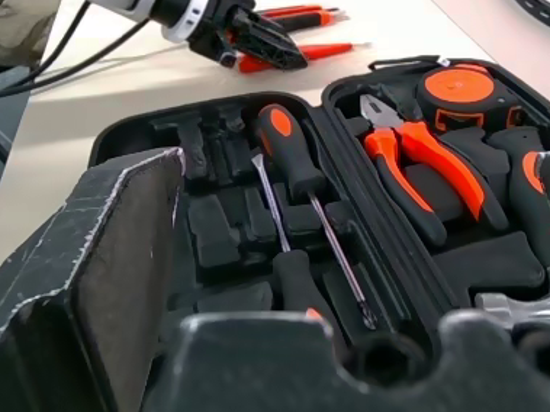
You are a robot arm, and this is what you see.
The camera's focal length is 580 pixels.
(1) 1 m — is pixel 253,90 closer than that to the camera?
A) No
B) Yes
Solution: B
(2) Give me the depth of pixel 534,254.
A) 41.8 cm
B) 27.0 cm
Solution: B
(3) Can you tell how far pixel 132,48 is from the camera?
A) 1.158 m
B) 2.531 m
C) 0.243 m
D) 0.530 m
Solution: D
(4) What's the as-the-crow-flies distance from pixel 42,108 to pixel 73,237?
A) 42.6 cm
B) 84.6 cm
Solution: A
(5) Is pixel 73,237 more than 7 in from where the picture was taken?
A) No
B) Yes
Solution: A
